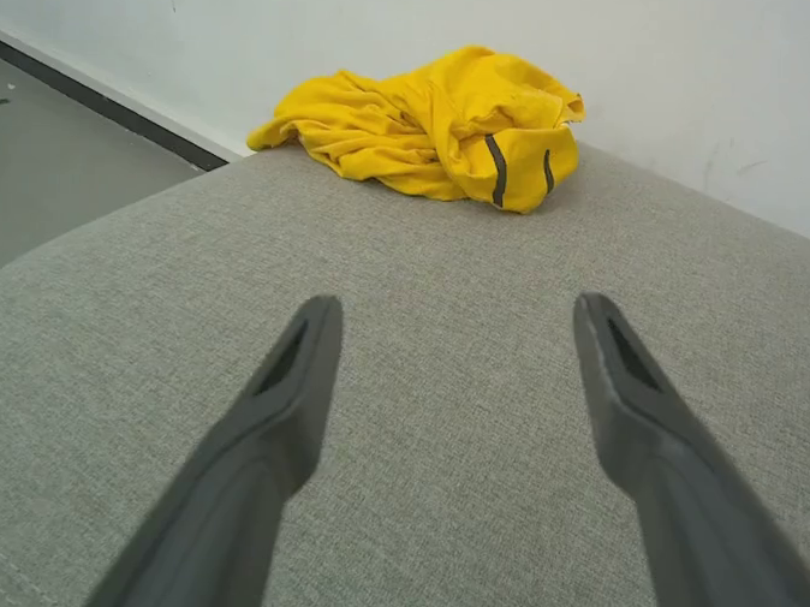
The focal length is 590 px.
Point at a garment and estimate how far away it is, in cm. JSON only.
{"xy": [448, 131], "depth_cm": 36.2}
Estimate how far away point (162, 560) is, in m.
0.059
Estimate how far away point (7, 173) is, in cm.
100.5
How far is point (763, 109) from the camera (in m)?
0.591
